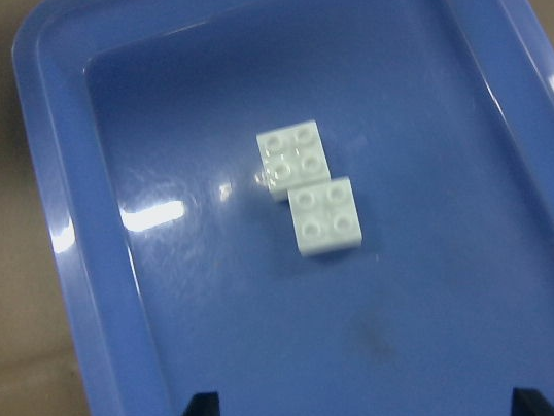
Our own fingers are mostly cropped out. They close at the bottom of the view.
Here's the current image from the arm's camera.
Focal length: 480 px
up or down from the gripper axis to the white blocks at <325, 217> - Up.
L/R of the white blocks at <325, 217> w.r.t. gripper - Left.
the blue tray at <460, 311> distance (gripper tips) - 0.100 meters.
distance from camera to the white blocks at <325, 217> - 0.234 meters.
